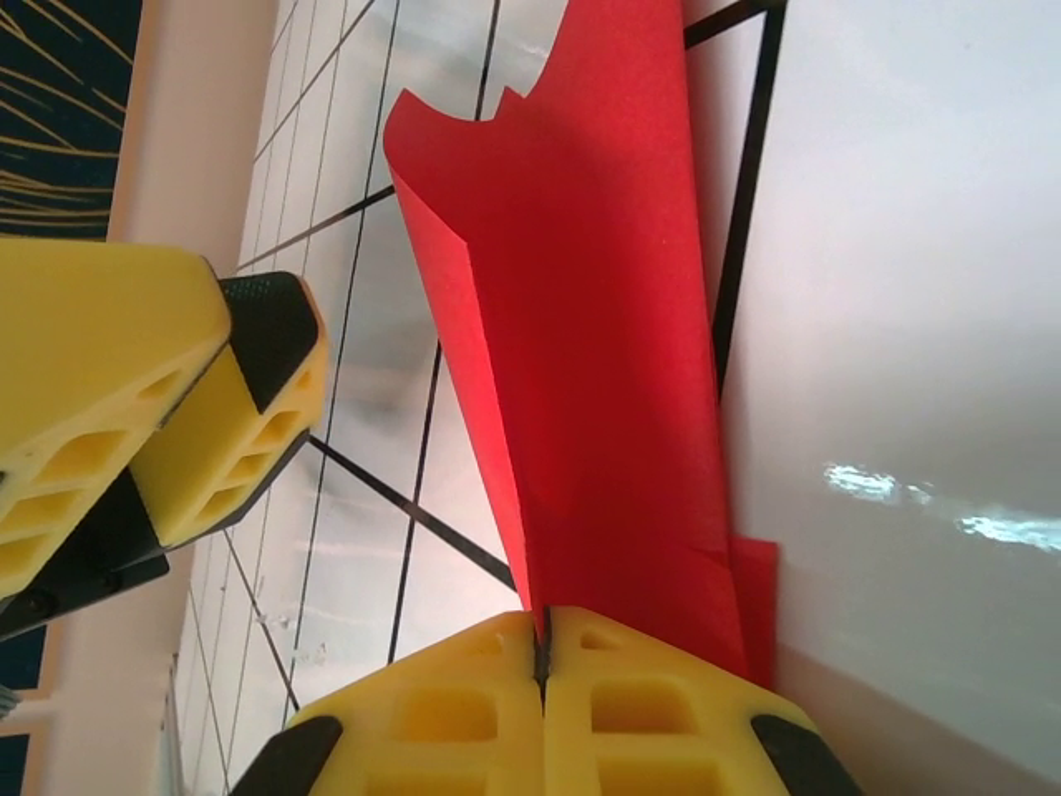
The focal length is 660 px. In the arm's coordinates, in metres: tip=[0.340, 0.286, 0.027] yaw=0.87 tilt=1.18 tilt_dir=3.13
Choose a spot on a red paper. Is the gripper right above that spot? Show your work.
Red paper: pixel (551, 211)
Where the gripper would land: (631, 644)
Error right in the image ≈ 0.000 m
Error up in the image ≈ 0.075 m
Image right, in the arm's axes = (cos(yaw), sin(yaw)) = (cos(0.87), sin(0.87)) = (0.645, 0.764)
Image up, in the arm's axes = (-sin(yaw), cos(yaw)) = (-0.764, 0.645)
Move = error right · image right + error up · image up = 0.000 · (0.645, 0.764) + 0.075 · (-0.764, 0.645) = (-0.057, 0.048) m
Goal = tip + move = (0.340, 0.286) + (-0.057, 0.048) = (0.283, 0.334) m
Length of the move = √((-0.057)² + 0.048²) = 0.075 m
Lined up (within 0.02 m)? 0.075 ≥ 0.02, so no
